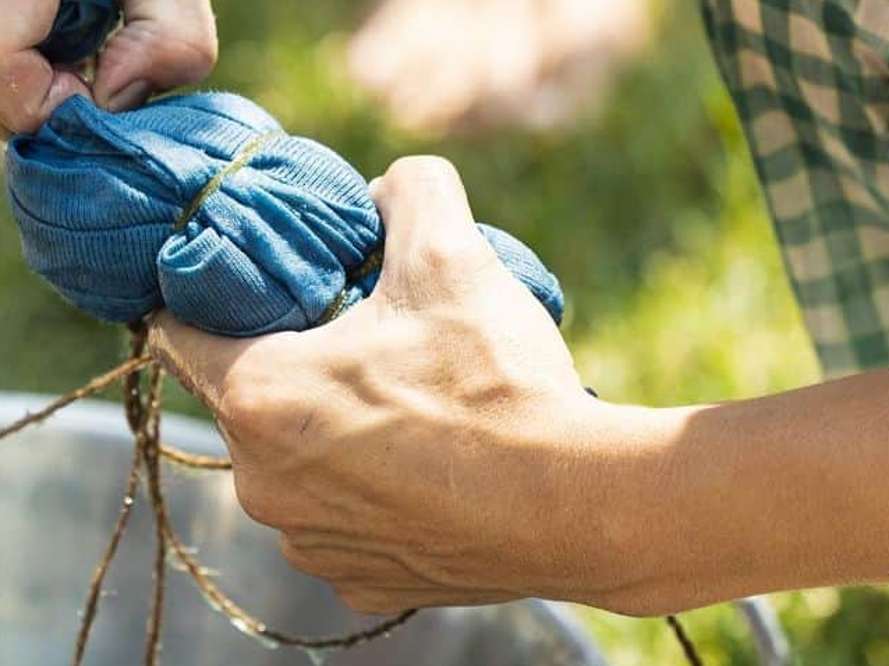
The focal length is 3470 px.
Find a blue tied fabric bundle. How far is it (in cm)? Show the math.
Pixel: (205, 218)
Edges: (6, 180), (556, 282)
Size in the image = sqrt((556 - 6)^2 + (282 - 180)^2) = 559 px
Actual size: about 19.0 cm
Distance from the camera = focal length * actual size / size in the image = 3470 * 19.0 / 559 = 117.9 cm
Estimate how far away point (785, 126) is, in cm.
148.3
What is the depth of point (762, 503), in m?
1.19
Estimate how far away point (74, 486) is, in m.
1.63
